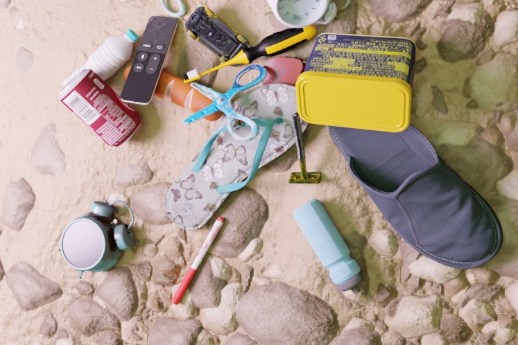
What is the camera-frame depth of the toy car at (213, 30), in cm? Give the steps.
Edge pixels: (189, 15), (237, 54)
Real span across the line of sight ≈ 8.8 cm
Span in pixels = √((237 − 189)² + (54 − 15)²) = 62 px
Focal length ≈ 640 px
Distance from the camera = focal length × real span ÷ span in pixels = 640 × 8.8 ÷ 62 = 90.8 cm
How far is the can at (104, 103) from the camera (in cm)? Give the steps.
Edge pixels: (70, 79), (131, 136)
Real span across the line of sight ≈ 12.0 cm
Span in pixels = √((131 − 70)² + (136 − 79)²) = 83 px
Distance from the camera = focal length × real span ÷ span in pixels = 640 × 12.0 ÷ 83 = 92.5 cm
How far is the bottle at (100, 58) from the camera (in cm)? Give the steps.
Edge pixels: (62, 87), (137, 34)
Real span across the line of sight ≈ 13.7 cm
Span in pixels = √((137 − 62)² + (87 − 34)²) = 92 px
Distance from the camera = focal length × real span ÷ span in pixels = 640 × 13.7 ÷ 92 = 95.3 cm
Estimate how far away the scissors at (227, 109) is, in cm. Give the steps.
Edge pixels: (184, 122), (255, 122)
Real span across the line of sight ≈ 9.7 cm
Span in pixels = 255 − 184 = 71 px
Distance from the camera = focal length × real span ÷ span in pixels = 640 × 9.7 ÷ 71 = 87.4 cm
